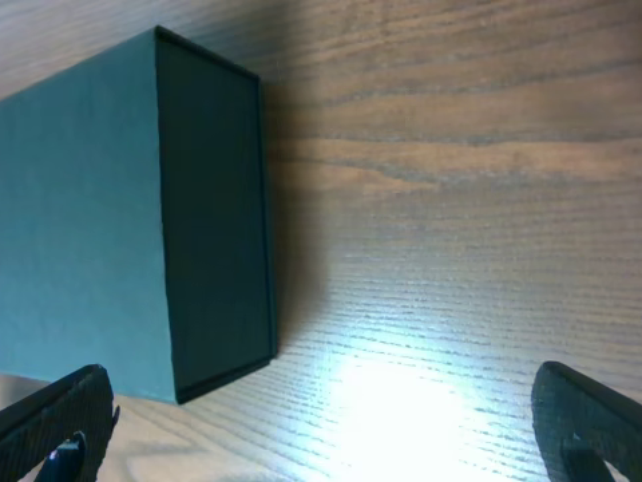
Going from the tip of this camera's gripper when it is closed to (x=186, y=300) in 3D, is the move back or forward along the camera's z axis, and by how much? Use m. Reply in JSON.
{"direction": "forward", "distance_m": 0.116}

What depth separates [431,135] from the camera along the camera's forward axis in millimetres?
222

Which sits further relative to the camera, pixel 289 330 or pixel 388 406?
pixel 289 330

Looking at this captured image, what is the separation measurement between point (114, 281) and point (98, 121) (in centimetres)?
8.5

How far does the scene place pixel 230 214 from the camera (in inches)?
9.56

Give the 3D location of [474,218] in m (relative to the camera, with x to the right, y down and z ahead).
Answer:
(0.075, -0.011, 0.213)

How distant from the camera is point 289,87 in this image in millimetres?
265

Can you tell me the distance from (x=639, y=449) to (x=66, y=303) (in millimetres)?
258

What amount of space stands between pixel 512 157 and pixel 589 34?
0.193 ft

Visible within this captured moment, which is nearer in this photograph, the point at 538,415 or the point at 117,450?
the point at 538,415

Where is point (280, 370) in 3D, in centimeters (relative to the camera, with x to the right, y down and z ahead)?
(-2.6, 8.1, 27.4)

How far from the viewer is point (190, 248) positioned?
21.6 centimetres

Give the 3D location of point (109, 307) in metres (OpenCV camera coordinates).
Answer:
(-0.109, 0.034, 0.222)

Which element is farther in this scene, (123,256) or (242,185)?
(242,185)

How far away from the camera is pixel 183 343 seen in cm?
20.9

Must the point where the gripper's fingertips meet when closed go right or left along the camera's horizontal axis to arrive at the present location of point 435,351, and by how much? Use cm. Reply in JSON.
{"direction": "right", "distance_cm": 6.0}

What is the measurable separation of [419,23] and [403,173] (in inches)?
3.05

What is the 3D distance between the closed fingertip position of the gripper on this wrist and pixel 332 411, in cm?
17.4

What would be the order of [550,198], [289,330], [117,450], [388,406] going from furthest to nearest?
1. [117,450]
2. [289,330]
3. [388,406]
4. [550,198]

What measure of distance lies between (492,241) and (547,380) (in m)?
0.128

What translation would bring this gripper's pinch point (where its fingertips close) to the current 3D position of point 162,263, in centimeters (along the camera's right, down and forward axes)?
(-7.3, -2.4, 10.7)

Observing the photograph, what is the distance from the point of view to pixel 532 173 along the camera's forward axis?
0.199 m

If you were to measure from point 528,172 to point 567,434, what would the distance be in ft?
0.478

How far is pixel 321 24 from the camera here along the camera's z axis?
25.3 cm

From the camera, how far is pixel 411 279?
9.04 inches

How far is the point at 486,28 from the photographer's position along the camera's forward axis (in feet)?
0.681

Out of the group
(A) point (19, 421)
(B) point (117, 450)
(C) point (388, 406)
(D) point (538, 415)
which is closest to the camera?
(A) point (19, 421)
